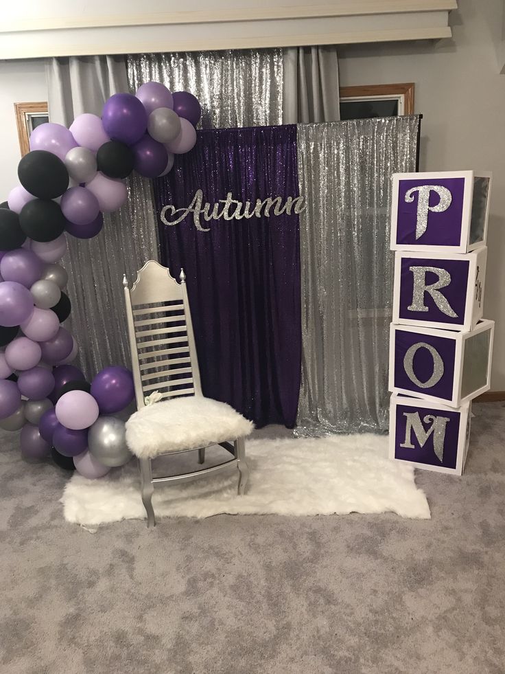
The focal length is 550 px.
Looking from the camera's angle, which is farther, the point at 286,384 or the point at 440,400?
the point at 286,384

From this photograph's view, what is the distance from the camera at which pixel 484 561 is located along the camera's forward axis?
215 cm

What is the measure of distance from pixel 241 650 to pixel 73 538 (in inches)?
38.3

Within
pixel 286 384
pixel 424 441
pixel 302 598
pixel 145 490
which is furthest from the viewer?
pixel 286 384

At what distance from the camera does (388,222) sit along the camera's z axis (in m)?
3.20

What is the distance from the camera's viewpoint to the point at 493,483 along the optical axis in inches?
106

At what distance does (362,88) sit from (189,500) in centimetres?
253

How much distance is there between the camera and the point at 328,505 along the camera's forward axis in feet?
8.30

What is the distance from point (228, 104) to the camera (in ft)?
10.5

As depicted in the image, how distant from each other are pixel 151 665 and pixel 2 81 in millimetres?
3185

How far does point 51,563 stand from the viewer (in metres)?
2.23

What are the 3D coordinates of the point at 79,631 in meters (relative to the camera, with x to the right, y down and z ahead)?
(-0.59, 1.01, 1.88)

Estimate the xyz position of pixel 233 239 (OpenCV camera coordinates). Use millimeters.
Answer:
(-110, -568, 3203)

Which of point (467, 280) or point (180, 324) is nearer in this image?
point (467, 280)

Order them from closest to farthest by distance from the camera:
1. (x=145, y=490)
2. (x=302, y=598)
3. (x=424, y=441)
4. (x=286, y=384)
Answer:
(x=302, y=598), (x=145, y=490), (x=424, y=441), (x=286, y=384)

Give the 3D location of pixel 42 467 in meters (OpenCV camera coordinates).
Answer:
(-1.16, 0.72, 3.03)

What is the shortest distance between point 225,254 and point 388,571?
1.90 meters

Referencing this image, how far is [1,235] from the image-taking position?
2559 millimetres

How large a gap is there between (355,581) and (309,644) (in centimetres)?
35

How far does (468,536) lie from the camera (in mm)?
2303

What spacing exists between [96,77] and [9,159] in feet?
2.56

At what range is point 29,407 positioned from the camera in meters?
2.88
